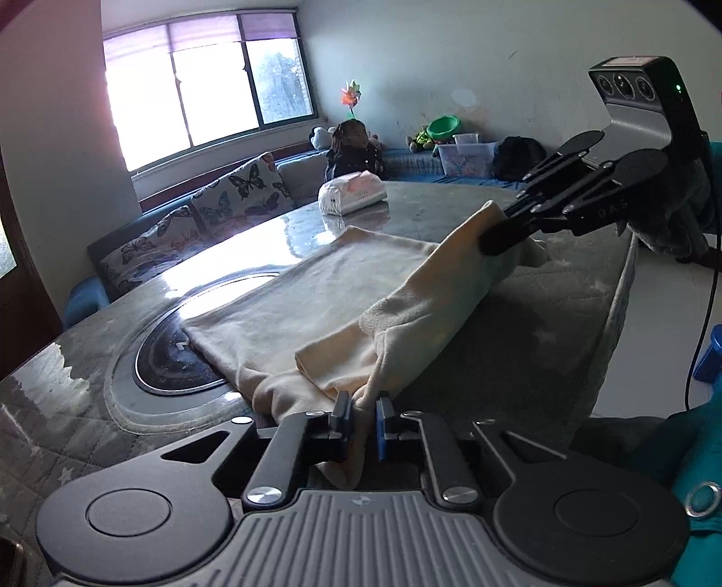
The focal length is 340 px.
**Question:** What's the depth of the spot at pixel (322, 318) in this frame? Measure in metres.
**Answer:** 0.319 metres

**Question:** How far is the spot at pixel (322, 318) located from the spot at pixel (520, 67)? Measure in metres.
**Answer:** 2.335 metres

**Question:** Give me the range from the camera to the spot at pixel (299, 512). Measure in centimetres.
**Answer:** 5.5 centimetres

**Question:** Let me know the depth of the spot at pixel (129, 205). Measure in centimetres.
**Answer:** 156.5 centimetres

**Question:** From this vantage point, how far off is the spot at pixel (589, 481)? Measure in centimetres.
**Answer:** 5.5 centimetres

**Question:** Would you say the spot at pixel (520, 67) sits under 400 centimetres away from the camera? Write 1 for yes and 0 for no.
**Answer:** 1

